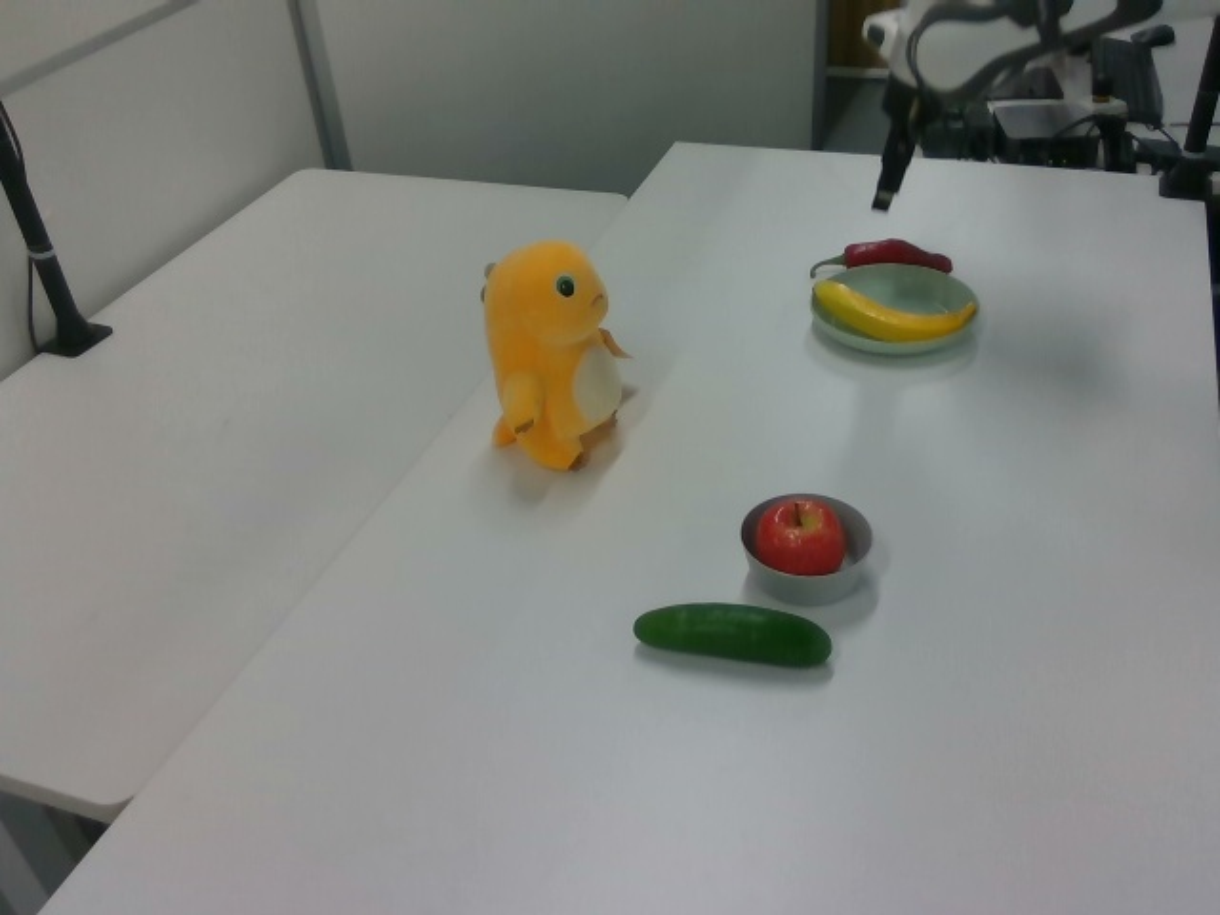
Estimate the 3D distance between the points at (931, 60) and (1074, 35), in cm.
14.3
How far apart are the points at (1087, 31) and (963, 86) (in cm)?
13.5
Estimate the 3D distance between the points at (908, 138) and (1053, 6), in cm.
31.3
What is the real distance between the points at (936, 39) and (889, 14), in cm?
22.4
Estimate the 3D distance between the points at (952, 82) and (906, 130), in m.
0.20
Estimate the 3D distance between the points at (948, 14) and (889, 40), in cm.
17.6
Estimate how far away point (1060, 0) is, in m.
1.06
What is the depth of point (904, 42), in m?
1.29
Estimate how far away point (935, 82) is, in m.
1.18
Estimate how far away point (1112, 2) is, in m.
1.03
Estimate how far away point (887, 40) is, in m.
1.32
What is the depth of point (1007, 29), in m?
1.10
